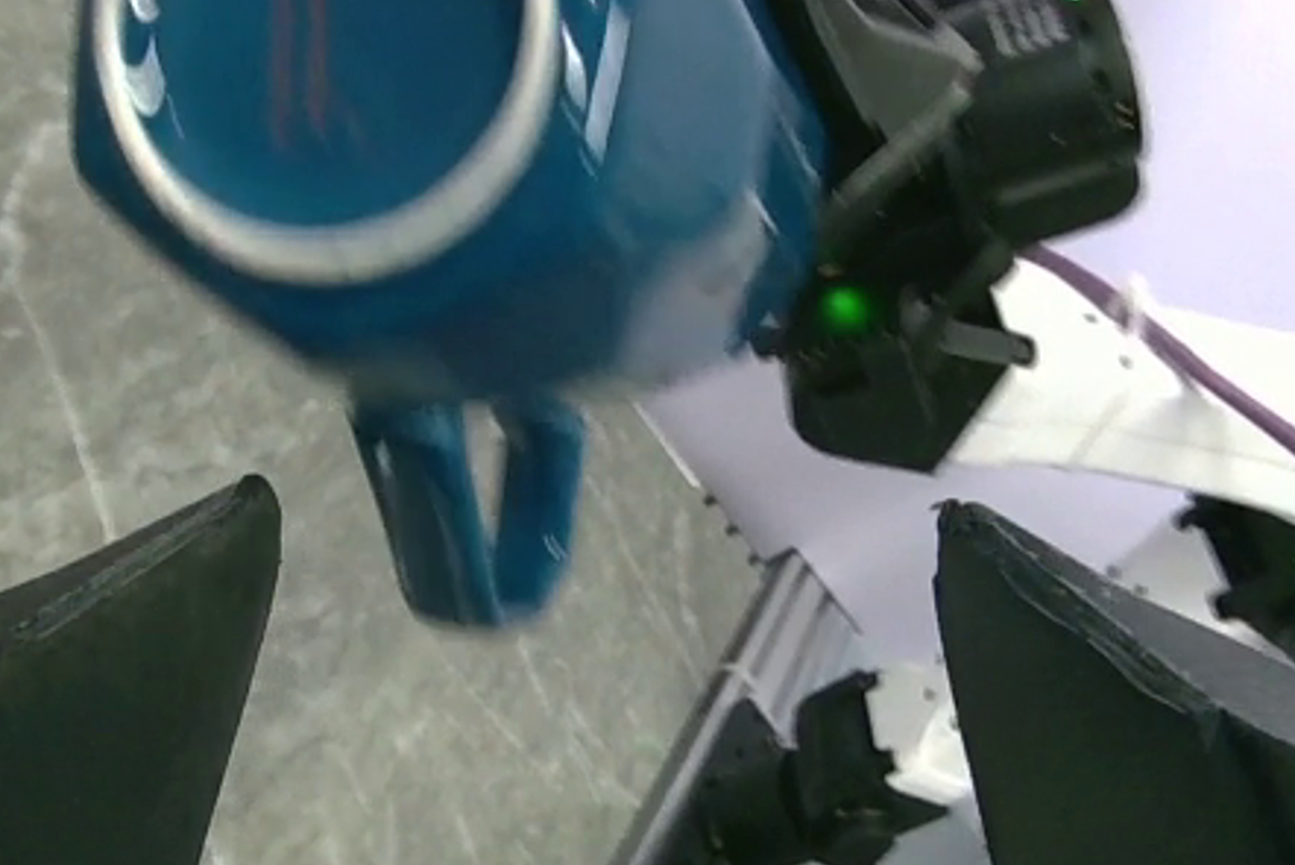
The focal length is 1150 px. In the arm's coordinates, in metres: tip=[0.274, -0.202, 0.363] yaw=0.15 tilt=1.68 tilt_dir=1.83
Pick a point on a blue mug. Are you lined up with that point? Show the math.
Blue mug: pixel (435, 83)
Spot straight below the gripper: (493, 595)
Error right in the image ≈ -0.055 m
Error up in the image ≈ -0.007 m (measured parallel to the ground, though from here the point appears above the landing spot)
Image right, in the arm's axes = (cos(yaw), sin(yaw)) = (cos(0.15), sin(0.15)) = (0.989, 0.149)
Image up, in the arm's axes = (-sin(yaw), cos(yaw)) = (-0.149, 0.989)
Move = error right × image right + error up × image up = -0.055 × (0.989, 0.149) + (-0.007) × (-0.149, 0.989) = (-0.053, -0.015) m
New position = tip + move = (0.274, -0.202) + (-0.053, -0.015) = (0.221, -0.217) m
Distance to move = √((-0.053)² + (-0.015)²) = 0.055 m
Lined up (within 0.02 m)? 0.055 ≥ 0.02, so no
